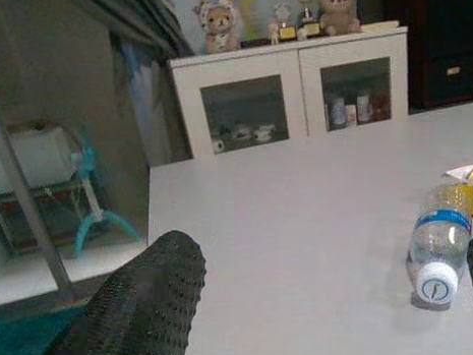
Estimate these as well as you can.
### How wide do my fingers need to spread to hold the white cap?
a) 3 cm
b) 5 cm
a

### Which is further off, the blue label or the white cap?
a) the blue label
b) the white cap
a

